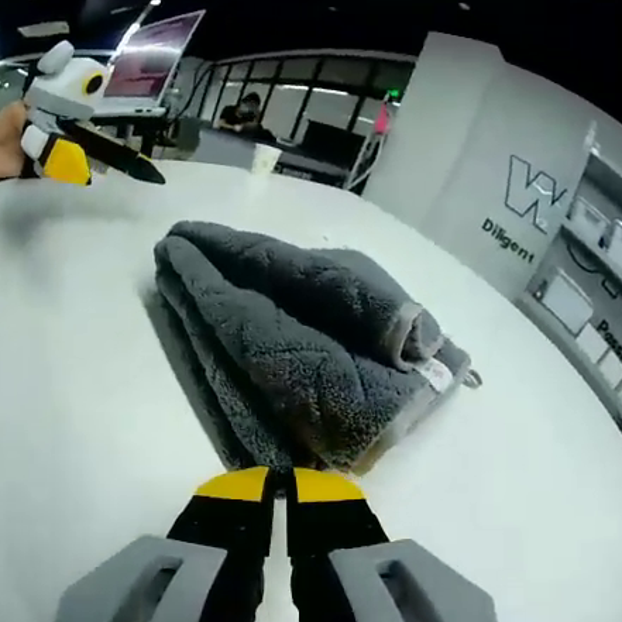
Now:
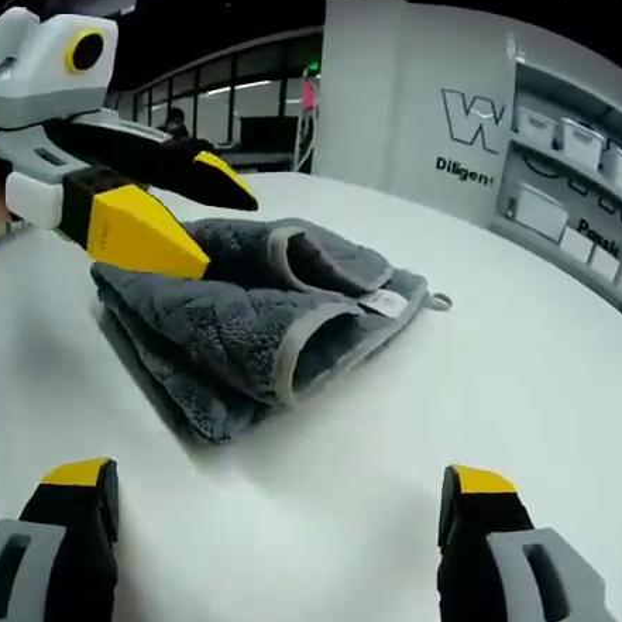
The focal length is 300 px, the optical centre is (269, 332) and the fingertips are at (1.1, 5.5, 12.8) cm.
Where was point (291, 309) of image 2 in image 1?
[396, 397]
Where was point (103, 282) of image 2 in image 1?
[169, 269]
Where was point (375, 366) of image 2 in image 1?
[410, 433]
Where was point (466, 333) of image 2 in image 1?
[487, 416]
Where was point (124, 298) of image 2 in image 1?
[199, 305]
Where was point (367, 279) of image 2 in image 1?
[426, 348]
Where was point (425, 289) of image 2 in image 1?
[467, 367]
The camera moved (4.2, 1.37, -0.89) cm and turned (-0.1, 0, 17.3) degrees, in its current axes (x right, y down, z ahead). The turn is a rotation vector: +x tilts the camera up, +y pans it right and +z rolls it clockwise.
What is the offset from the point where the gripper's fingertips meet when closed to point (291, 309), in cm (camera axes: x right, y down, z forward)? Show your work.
Match in image 1: (396, 397)
Lens distortion: too large to triangulate
Depth ≈ 10.6 cm
Right of the camera = (x − centre x) × depth / focal length = (291 − 269) × 10.6 / 300 = 0.8 cm
Down from the camera = (y − centre y) × depth / focal length = (309 − 332) × 10.6 / 300 = -0.8 cm
From the fingertips = (right, down, depth) − fingertips = (0.8, -0.8, 10.6) − (1.1, 5.5, 12.8) = (-0.3, -6.3, -2.2) cm
Would closing now pinch that exact spot? no
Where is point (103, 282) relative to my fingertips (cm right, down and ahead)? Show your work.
Match in image 1: (169, 269)
Lens distortion: too large to triangulate
Depth ≈ 18.5 cm
Right of the camera ≈ -11.7 cm
Down from the camera ≈ -3.5 cm
From the fingertips = (right, down, depth) − fingertips = (-11.7, -3.5, 18.5) − (1.1, 5.5, 12.8) = (-12.8, -9.0, 5.7) cm
Would closing now pinch that exact spot? no
